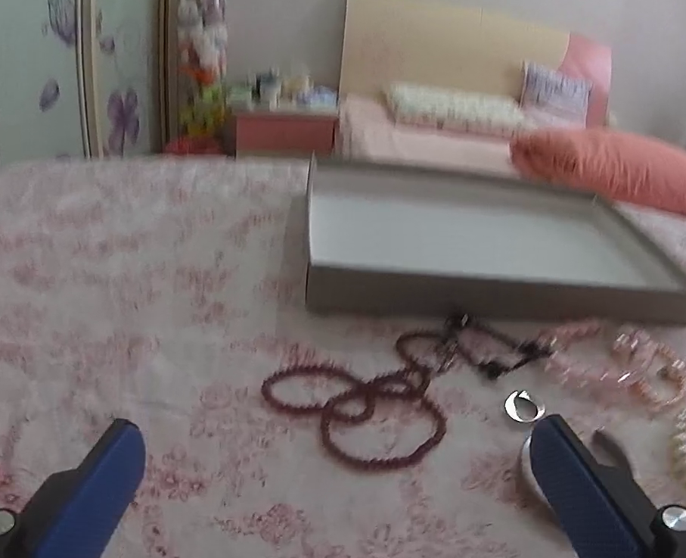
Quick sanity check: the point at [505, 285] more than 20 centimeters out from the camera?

Yes

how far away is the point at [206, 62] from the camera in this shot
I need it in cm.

190.0 centimeters

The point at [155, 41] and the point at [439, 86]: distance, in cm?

140.2 centimeters

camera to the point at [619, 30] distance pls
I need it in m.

2.027 meters

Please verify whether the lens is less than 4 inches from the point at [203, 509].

No

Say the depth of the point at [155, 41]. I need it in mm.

1874 millimeters

